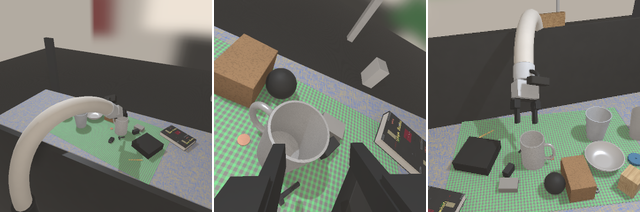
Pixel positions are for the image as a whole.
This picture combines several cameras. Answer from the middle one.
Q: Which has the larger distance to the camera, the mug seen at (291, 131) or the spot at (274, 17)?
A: the spot at (274, 17)
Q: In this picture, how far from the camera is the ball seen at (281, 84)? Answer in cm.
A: 25 cm
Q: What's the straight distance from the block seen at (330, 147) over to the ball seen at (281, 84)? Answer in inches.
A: 6 in
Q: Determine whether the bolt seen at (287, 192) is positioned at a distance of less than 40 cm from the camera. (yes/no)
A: yes
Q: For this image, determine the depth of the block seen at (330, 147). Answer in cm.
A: 27 cm
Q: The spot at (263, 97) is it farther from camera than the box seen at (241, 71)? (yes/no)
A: yes
